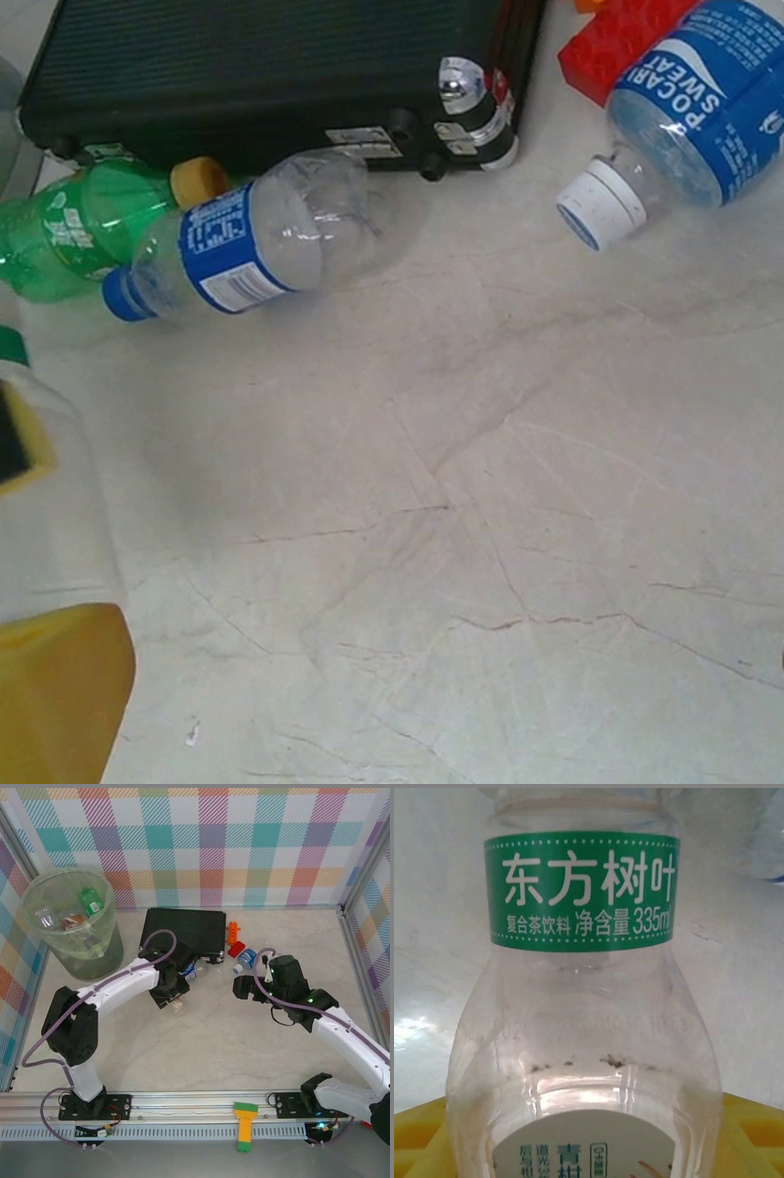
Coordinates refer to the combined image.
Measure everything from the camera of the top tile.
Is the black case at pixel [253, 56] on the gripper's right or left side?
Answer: Left
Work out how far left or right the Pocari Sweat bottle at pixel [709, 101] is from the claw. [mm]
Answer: Right 86 millimetres
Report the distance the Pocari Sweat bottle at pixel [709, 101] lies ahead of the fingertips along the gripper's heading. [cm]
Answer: Approximately 17.3 centimetres
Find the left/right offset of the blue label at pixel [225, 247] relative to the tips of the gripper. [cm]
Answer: Left 10.3 centimetres
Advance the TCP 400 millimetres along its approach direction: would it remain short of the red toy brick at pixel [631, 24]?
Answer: No
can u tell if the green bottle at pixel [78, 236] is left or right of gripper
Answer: Left
